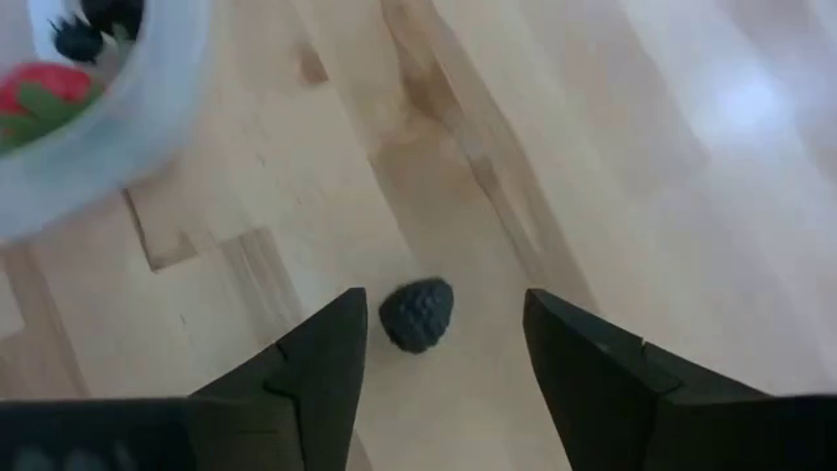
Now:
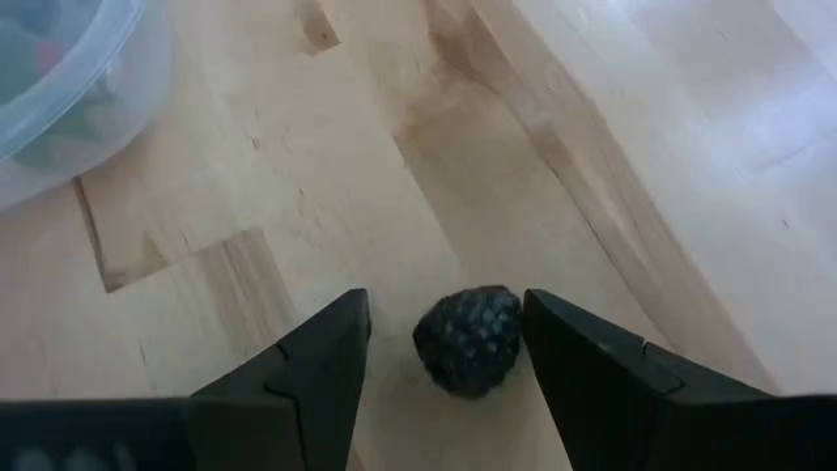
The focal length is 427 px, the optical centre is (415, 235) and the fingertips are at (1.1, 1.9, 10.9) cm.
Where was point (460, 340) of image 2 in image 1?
[410, 317]
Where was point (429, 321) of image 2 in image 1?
[389, 303]
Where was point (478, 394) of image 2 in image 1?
[420, 351]
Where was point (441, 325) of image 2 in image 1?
[397, 306]
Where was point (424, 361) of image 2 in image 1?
[386, 330]
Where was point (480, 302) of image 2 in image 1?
[424, 291]
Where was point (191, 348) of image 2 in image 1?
[218, 316]
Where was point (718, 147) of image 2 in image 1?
[605, 181]
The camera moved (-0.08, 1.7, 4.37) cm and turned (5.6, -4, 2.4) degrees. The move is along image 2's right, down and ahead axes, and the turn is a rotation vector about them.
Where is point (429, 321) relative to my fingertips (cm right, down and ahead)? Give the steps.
Same point in image 1: (389, 303)
Lens distortion: small
Without the rotation = (389, 303) rotated by (-5.6, 4, -2.4) degrees = (422, 347)
Parallax in y = 347 - 321 = 26 px
Pixels from centre = 347 - 235 = 112 px
Depth = (focal length · move down - pixels from centre · move ahead) / parallax = (427 · 1.7 - 112 · 4.37) / 26 = (725.9 - 489.44) / 26 = 236.46 / 26 = 9.1 cm
Right of the camera = (x - centre x) · depth / focal length = (429 - 415) · 9.1 / 427 = 0.3 cm
Down from the camera = (y - centre y) · depth / focal length = (321 - 235) · 9.1 / 427 = 1.8 cm
Offset = (right, down, depth) - fingertips = (0.3, 1.8, 9.1) - (1.1, 1.9, 10.9) = (-0.8, -0.1, -1.8) cm
Between the fingers? yes
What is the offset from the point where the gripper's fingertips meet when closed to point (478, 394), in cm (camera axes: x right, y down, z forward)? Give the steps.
Same point in image 1: (420, 351)
Lens distortion: small
Without the rotation = (420, 351) rotated by (-5.6, 4, -2.4) degrees = (456, 397)
Parallax in x = 456 - 478 = -22 px
Pixels from centre = 456 - 415 = 41 px
Depth = (focal length · move right - pixels from centre · move ahead) / parallax = (427 · (-0.08) - 41 · 4.37) / (-22) = (-34.16 - 179.17) / (-22) = -213.33 / (-22) = 9.7 cm
Right of the camera = (x - centre x) · depth / focal length = (478 - 415) · 9.7 / 427 = 1.4 cm
Down from the camera = (y - centre y) · depth / focal length = (394 - 235) · 9.7 / 427 = 3.6 cm
Offset = (right, down, depth) - fingertips = (1.4, 3.6, 9.7) - (1.1, 1.9, 10.9) = (0.3, 1.7, -1.2) cm
Between the fingers? maybe
